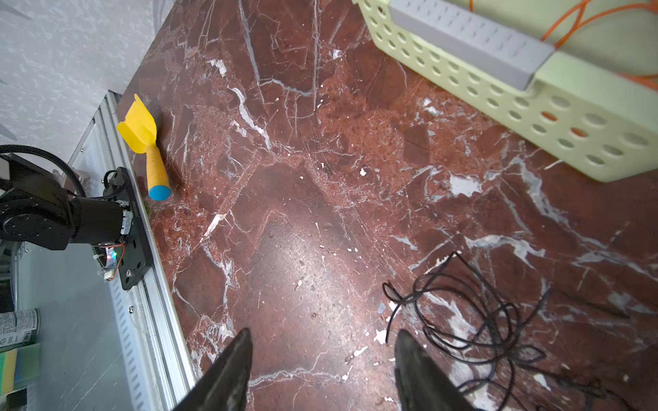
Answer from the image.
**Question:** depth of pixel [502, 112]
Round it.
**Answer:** In this image, the depth of pixel [502, 112] is roughly 6 in.

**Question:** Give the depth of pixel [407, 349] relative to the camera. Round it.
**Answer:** Relative to the camera, pixel [407, 349] sits at a depth of 3 in.

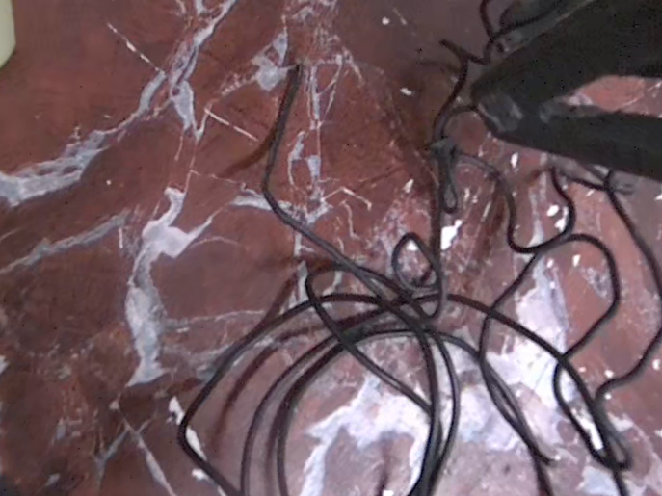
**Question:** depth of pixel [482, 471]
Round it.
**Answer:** In this image, the depth of pixel [482, 471] is roughly 7 in.

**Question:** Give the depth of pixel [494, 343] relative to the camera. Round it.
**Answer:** Relative to the camera, pixel [494, 343] sits at a depth of 7 in.

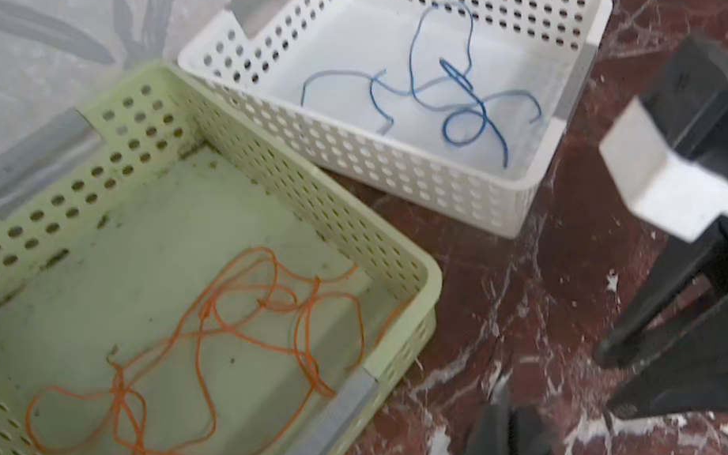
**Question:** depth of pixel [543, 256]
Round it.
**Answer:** In this image, the depth of pixel [543, 256] is roughly 15 in.

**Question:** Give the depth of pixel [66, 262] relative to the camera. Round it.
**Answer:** Relative to the camera, pixel [66, 262] sits at a depth of 19 in.

